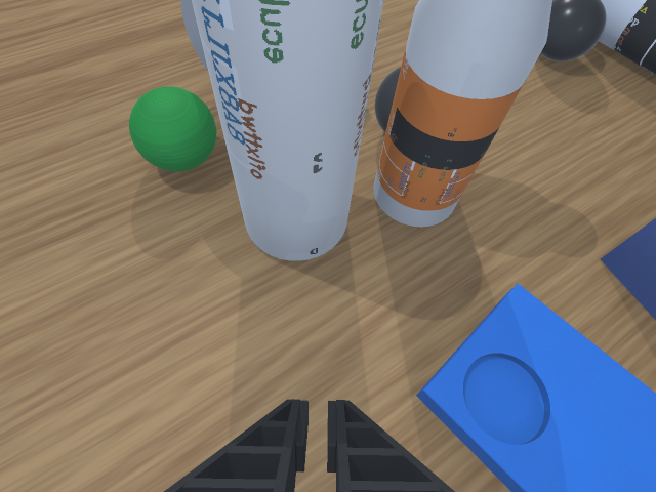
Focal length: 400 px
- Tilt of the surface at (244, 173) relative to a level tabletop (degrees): 90°
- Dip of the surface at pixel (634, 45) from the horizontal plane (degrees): 70°
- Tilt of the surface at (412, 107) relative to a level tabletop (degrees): 90°
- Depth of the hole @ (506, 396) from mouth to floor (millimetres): 5 mm
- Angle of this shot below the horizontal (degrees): 60°
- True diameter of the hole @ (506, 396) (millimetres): 35 mm
